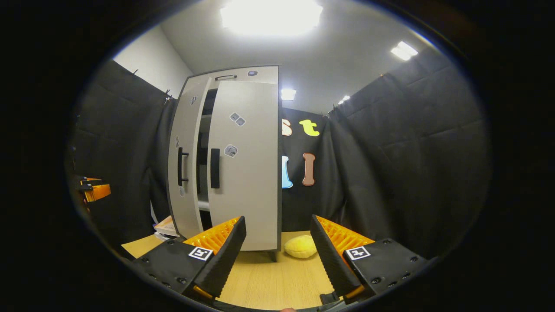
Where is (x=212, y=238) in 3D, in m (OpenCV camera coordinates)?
(-0.056, 0.077, 0.089)

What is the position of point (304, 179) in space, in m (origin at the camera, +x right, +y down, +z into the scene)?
(0.212, 0.187, 1.087)

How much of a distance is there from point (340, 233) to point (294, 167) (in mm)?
974

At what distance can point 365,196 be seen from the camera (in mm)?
854

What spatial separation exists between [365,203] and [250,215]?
874 millimetres

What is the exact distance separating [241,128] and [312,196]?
0.934 metres

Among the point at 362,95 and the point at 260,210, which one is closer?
the point at 260,210

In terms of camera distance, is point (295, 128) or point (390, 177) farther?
point (295, 128)

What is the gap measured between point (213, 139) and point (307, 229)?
109.6 cm

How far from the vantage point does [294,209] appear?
1027 millimetres

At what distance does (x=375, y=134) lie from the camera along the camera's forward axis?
779mm

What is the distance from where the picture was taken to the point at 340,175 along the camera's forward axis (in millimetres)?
1139

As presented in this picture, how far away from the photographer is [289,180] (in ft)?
3.408

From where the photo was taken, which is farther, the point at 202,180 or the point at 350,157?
the point at 350,157

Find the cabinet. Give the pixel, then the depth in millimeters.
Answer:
[226, 160], 397 millimeters

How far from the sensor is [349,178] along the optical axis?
3.378ft

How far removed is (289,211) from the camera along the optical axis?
101.1 cm

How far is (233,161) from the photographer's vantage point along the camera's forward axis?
0.408 m
